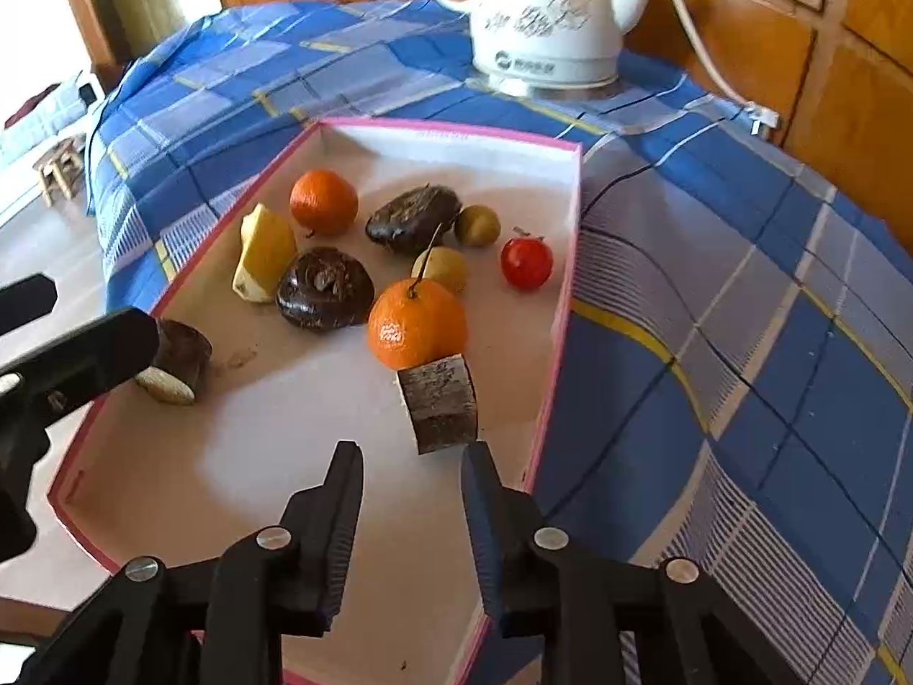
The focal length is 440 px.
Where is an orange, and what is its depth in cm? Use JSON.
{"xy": [418, 325], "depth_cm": 17.1}
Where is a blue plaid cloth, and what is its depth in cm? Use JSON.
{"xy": [774, 400], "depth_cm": 17.1}
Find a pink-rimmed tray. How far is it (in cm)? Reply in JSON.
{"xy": [166, 481], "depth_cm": 17.3}
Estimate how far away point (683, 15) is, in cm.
26.9
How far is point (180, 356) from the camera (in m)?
0.178
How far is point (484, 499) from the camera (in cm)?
9.1
